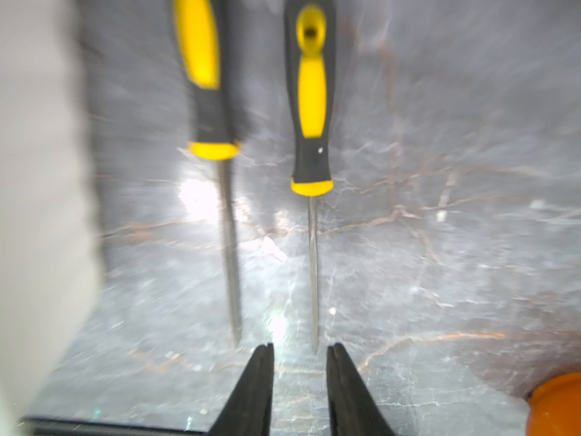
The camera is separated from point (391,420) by 21.5 cm.
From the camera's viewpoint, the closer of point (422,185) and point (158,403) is point (422,185).
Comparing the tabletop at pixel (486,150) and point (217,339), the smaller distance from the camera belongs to the tabletop at pixel (486,150).
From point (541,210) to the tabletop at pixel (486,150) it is 5.0 cm.
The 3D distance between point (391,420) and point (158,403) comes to 19.6 cm.
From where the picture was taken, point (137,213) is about 11.2 cm away.
